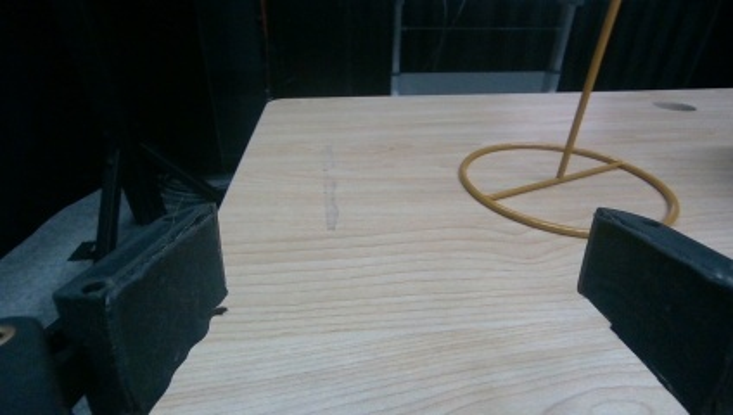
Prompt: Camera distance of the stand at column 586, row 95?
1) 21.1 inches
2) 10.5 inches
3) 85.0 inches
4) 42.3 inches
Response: 2

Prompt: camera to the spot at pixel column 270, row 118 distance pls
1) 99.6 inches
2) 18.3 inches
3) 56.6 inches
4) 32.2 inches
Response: 2

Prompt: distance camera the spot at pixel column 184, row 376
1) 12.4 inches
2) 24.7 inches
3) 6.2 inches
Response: 3

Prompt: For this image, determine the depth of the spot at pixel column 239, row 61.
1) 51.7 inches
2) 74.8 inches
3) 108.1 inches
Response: 1

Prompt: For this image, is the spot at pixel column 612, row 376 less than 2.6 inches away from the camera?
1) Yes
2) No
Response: 2

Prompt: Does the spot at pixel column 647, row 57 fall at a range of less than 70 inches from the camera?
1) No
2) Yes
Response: 1

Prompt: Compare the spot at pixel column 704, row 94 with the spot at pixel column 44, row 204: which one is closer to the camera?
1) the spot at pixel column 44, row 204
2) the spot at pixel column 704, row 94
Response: 2

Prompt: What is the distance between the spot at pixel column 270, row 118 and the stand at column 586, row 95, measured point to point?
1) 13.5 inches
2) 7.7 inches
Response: 1

